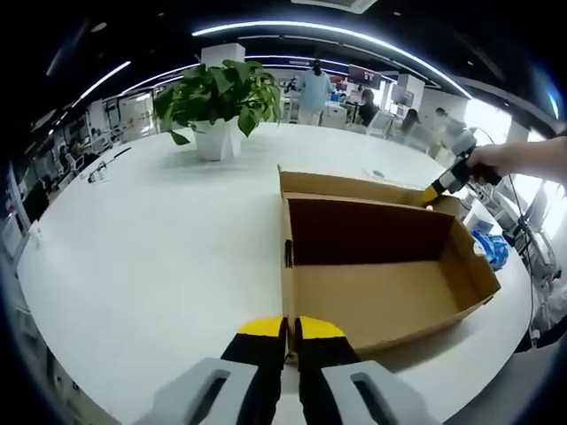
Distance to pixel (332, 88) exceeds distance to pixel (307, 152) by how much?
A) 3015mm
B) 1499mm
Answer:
B
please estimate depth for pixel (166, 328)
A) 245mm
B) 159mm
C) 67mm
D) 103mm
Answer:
B
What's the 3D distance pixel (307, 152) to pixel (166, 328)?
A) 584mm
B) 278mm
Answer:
A
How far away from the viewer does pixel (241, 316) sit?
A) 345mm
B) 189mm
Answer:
B
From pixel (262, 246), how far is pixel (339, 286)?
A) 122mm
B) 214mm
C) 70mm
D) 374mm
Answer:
A
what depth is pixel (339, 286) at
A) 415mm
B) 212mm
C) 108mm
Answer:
B
